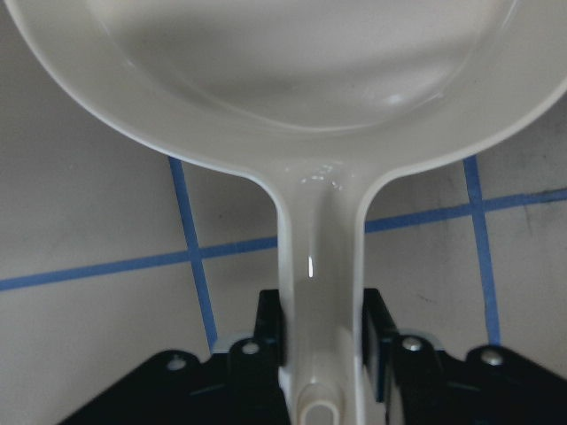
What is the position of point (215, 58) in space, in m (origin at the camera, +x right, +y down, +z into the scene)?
(-0.034, -0.068, 0.185)

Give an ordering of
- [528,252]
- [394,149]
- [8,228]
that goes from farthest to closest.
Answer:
[8,228] → [528,252] → [394,149]

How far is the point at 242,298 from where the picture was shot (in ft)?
1.18

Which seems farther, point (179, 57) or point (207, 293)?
point (207, 293)

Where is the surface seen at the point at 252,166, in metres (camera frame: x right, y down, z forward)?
(-0.014, -0.017, 0.154)

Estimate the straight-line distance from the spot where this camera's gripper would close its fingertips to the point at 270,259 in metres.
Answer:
0.20

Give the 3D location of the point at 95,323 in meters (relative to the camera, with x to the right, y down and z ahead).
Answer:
(-0.175, 0.100, 0.370)

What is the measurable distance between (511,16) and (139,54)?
0.544 ft

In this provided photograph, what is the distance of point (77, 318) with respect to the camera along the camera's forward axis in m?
0.37

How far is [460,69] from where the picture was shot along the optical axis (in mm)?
194

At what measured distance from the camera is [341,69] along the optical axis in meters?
0.19

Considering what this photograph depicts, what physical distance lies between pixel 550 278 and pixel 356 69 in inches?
10.50

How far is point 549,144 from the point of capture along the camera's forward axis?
0.33 meters

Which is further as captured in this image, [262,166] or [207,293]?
[207,293]

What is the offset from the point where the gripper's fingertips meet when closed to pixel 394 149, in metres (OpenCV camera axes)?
(0.030, -0.064, 0.007)

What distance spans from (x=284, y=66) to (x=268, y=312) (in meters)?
0.11

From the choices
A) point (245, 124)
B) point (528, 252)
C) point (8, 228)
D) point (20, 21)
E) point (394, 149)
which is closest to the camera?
point (20, 21)

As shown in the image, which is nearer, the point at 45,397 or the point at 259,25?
the point at 259,25

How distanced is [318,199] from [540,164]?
0.26 m

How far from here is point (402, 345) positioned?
4.39 inches

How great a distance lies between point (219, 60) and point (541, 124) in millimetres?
269

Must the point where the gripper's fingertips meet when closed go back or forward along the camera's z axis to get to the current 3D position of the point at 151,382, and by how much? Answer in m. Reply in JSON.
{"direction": "back", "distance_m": 0.063}

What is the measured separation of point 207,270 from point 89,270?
106 mm

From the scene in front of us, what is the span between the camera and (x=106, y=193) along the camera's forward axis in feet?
1.17

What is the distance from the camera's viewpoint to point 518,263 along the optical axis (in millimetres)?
341

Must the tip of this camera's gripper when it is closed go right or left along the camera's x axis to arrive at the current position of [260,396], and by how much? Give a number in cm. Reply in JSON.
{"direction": "left", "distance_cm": 1.8}

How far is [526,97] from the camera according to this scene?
0.16 m
